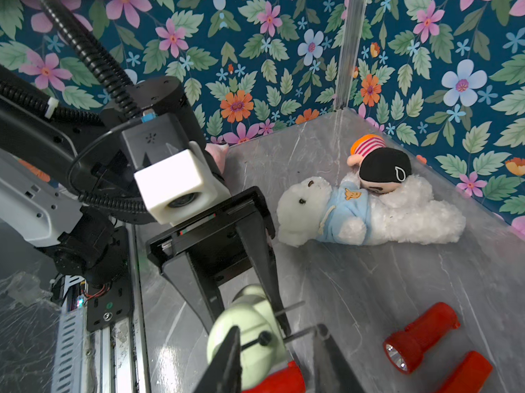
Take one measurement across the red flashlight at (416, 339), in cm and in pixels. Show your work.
True size ≈ 12.4 cm
Endpoints: (392, 362), (452, 309)
Size in the image = sqrt((452 - 392)^2 + (362 - 309)^2) = 80 px
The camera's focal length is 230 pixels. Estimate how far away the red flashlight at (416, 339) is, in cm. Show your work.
Depth = focal length * true size / size in the image = 230 * 12.4 / 80 = 35.6 cm
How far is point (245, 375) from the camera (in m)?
0.11
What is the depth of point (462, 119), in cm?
52.2
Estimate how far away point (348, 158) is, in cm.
58.9
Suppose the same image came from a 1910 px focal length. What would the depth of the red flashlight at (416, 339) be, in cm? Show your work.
Depth = focal length * true size / size in the image = 1910 * 12.4 / 80 = 296.1 cm
